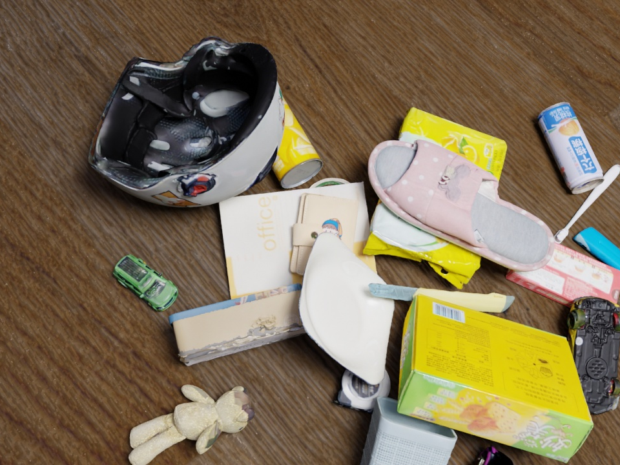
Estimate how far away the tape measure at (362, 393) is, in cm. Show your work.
Edges: (338, 391), (390, 391)
Physical size: about 6.7 cm
Size in the image = 390 - 338 = 52 px
Focal length: about 590 px
Distance from the camera = focal length * physical size / size in the image = 590 * 6.7 / 52 = 76.0 cm
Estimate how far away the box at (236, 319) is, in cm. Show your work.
Edges: (176, 341), (298, 309)
Physical size: about 15.9 cm
Size in the image = sqrt((298 - 176)^2 + (341 - 309)^2) = 126 px
Distance from the camera = focal length * physical size / size in the image = 590 * 15.9 / 126 = 74.5 cm
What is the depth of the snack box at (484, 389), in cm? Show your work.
Edges: (400, 363), (592, 421)
Physical size: about 24.6 cm
Size in the image = sqrt((592 - 400)^2 + (421 - 363)^2) = 201 px
Distance from the camera = focal length * physical size / size in the image = 590 * 24.6 / 201 = 72.2 cm
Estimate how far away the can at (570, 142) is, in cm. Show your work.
Edges: (550, 105), (590, 190)
Physical size: about 14.4 cm
Size in the image = sqrt((590 - 550)^2 + (190 - 105)^2) = 94 px
Distance from the camera = focal length * physical size / size in the image = 590 * 14.4 / 94 = 90.4 cm
